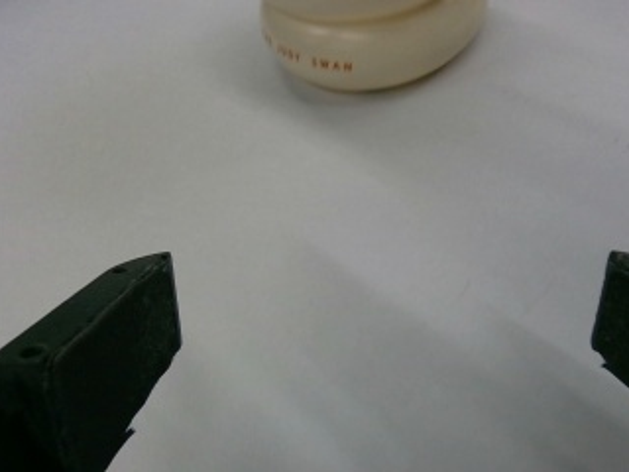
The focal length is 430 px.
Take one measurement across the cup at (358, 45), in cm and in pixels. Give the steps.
Real span ≈ 8.6 cm
Edge pixels: (268, 45), (468, 45)
Apparent span = 468 − 268 = 200 px
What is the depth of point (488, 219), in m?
0.144
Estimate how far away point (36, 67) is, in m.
0.254
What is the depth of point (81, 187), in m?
0.189
